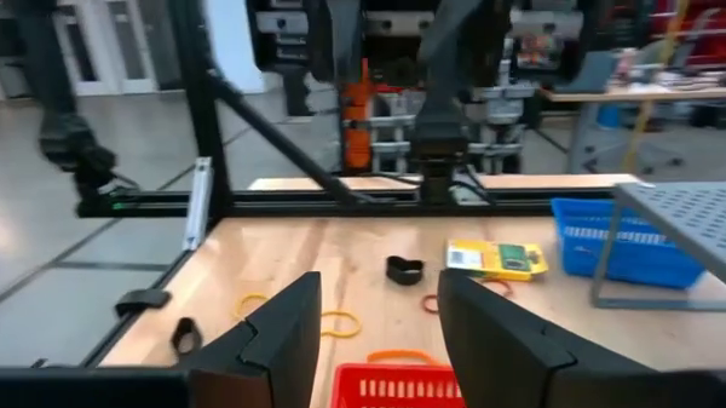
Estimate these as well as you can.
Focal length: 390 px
Aiming the tool tip at the yellow coil keychain at pixel [343, 334] without moving forward requires 0.9 cm left and 19.6 cm down.
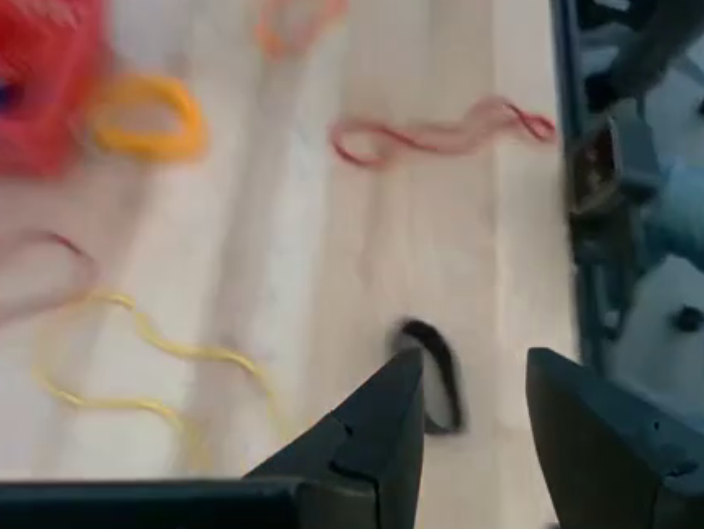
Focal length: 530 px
Aiming the tool tip at the red basket at pixel [33, 43] without moving forward requires 20.1 cm left and 7.3 cm up.
